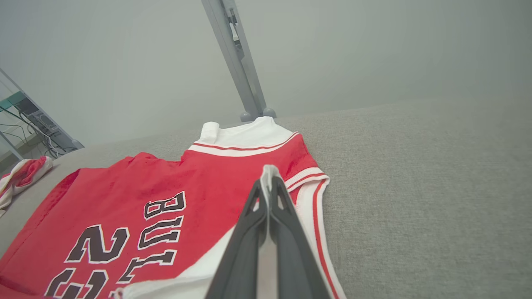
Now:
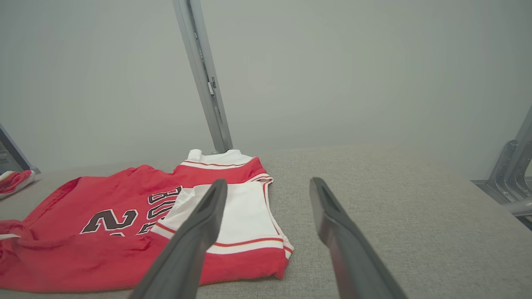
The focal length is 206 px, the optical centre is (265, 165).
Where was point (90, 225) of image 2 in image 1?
[76, 249]
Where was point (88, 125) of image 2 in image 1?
[108, 92]
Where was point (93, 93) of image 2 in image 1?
[102, 54]
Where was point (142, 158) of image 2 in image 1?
[169, 124]
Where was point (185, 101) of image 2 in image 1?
[202, 49]
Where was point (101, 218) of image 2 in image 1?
[88, 240]
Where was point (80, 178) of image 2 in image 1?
[79, 171]
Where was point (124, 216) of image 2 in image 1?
[113, 238]
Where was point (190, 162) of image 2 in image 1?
[200, 145]
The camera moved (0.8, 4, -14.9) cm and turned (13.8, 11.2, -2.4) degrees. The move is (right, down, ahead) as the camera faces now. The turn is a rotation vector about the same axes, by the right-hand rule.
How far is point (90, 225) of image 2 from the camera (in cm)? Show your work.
Match in image 1: (76, 249)
Lens distortion: small
With the camera's turn undone = (76, 249) rotated by (-13.8, -11.2, 2.4) degrees = (-68, 337)
Disparity in x = -68 − 90 = -158 px
Pixels from centre = -68 − 265 = -333 px
Depth = (focal length × move right − pixels from centre × move ahead) / disparity = (206 × 0.8 − (-333) × (-14.9)) / (-158) = (164.8 − 4961.7) / (-158) = -4796.9 / (-158) = 30.4 cm
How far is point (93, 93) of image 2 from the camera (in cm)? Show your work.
Match in image 1: (102, 54)
Lens distortion: small
With the camera's turn undone = (102, 54) rotated by (-13.8, -11.2, 2.4) degrees = (53, 90)
Disparity in x = 53 − 93 = -40 px
Pixels from centre = 53 − 265 = -212 px
Depth = (focal length × move right − pixels from centre × move ahead) / disparity = (206 × 0.8 − (-212) × (-14.9)) / (-40) = (164.8 − 3158.8) / (-40) = -2994 / (-40) = 74.8 cm
